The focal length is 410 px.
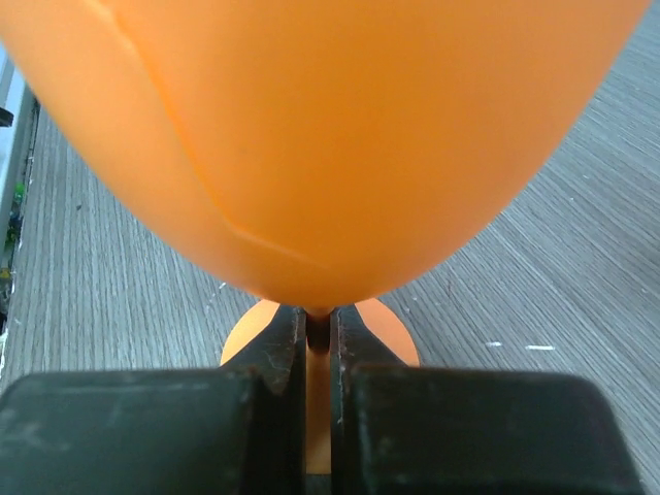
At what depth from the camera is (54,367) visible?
0.159m

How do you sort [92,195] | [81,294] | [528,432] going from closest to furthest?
[528,432]
[81,294]
[92,195]

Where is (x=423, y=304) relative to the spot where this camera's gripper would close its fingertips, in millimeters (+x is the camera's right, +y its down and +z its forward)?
(44, 4, 21)

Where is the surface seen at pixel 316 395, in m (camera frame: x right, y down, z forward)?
(-0.003, 0.044, 0.123)

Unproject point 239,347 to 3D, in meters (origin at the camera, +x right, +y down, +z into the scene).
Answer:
(-0.032, 0.036, 0.155)

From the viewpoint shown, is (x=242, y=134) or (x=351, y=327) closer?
(x=242, y=134)

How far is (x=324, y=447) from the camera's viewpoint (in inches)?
4.99

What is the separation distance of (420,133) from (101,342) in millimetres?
161

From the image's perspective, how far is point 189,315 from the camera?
0.564 ft

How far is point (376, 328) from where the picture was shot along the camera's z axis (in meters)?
0.158

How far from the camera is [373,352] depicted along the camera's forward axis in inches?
3.50

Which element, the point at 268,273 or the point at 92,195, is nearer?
the point at 268,273

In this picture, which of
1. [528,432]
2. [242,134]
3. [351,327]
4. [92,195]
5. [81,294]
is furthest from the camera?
[92,195]

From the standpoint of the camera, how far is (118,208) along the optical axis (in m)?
0.218

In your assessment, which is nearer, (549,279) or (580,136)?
(549,279)

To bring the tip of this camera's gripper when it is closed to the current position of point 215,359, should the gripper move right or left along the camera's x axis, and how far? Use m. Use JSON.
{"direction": "left", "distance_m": 0.041}

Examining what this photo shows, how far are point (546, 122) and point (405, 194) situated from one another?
0.077ft

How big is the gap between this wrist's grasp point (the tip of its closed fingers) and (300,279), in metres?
0.077

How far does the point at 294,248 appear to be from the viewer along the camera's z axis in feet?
0.220

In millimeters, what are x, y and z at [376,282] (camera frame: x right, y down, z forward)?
(10, 6, 78)

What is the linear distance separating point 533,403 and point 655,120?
0.996 feet

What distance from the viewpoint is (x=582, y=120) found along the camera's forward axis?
0.832ft

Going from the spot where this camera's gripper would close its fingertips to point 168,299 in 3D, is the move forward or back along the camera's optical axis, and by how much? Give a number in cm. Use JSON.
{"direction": "forward", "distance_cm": 2.8}

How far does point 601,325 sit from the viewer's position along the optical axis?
0.526ft

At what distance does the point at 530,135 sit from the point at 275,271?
0.046m

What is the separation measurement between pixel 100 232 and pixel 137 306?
0.057 meters

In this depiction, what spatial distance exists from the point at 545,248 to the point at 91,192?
0.788 ft
